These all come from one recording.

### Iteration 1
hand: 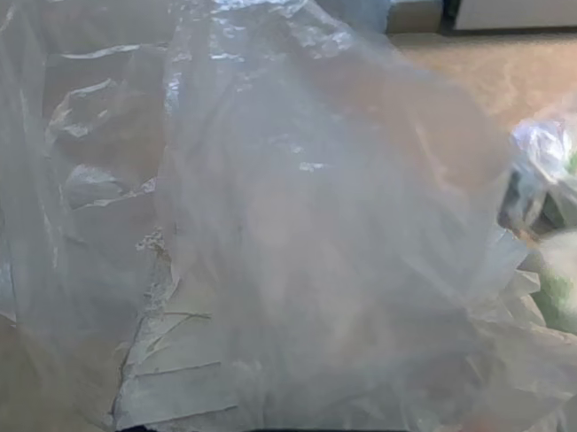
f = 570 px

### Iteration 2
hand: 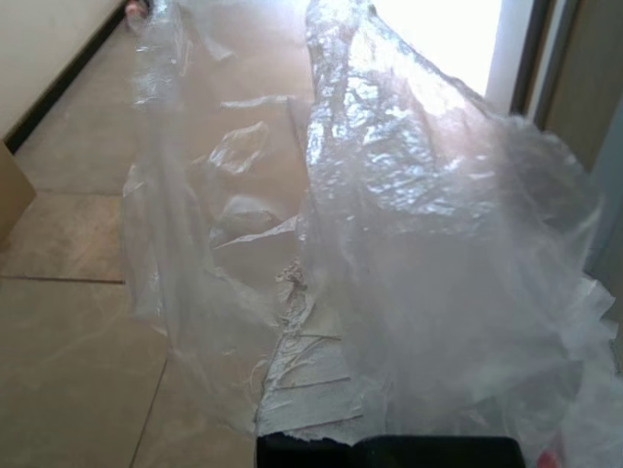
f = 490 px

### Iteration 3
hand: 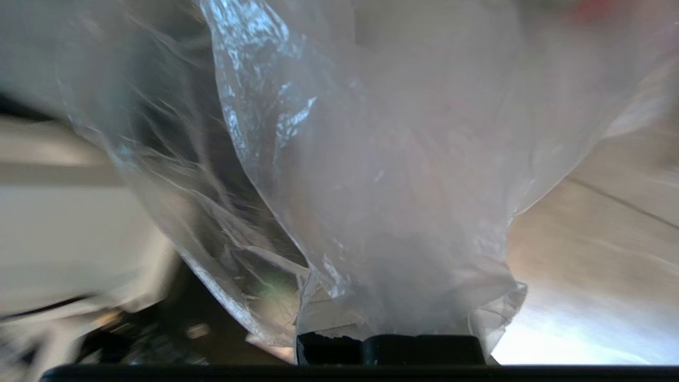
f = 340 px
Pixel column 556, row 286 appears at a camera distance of 0.67m.
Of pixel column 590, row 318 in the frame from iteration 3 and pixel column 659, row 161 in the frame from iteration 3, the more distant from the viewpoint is pixel column 590, row 318 in the frame from iteration 3.
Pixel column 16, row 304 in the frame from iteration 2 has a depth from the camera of 0.95m.
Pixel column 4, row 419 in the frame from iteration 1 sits 0.71m from the camera.
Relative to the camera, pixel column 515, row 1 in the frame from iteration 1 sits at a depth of 1.23m.
